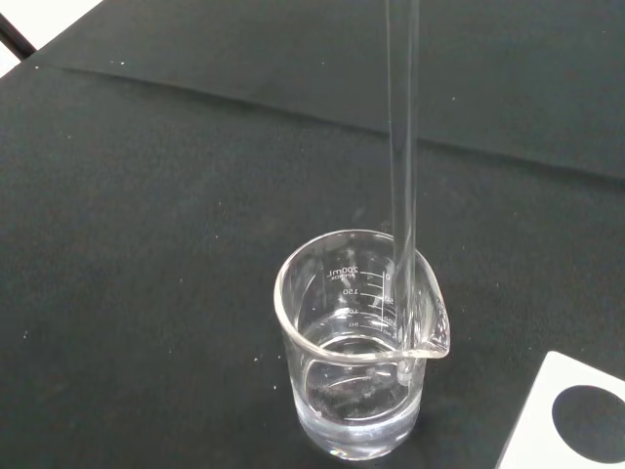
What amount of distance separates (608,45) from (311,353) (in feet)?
1.479

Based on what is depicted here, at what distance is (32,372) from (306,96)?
0.966 ft

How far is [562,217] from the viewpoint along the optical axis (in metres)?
0.395

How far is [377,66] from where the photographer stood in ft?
1.719

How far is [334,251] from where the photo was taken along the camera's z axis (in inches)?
10.59

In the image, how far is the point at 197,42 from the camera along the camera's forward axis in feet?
1.849

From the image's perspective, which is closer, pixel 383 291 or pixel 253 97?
pixel 383 291

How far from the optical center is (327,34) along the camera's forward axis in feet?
1.846

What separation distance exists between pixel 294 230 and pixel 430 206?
94mm

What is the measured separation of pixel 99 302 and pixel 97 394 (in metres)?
0.063

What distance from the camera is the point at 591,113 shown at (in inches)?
18.33

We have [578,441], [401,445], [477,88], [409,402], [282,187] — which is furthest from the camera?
[477,88]

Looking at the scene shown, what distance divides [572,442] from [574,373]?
26 millimetres

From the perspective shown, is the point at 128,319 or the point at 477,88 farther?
the point at 477,88

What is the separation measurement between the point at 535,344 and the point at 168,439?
0.203 meters

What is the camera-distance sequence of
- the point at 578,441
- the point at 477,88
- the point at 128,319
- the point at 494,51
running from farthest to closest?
the point at 494,51
the point at 477,88
the point at 128,319
the point at 578,441

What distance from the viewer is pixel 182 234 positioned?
40.0 centimetres

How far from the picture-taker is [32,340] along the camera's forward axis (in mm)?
350

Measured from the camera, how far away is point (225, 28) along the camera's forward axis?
57.8 centimetres

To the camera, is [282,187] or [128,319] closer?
[128,319]

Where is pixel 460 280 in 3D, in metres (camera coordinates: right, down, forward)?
(0.088, 0.028, 0.364)

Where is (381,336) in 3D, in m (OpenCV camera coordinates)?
(0.034, 0.052, 0.307)

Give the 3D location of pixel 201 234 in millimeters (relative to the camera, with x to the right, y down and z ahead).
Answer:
(-76, 0, 399)
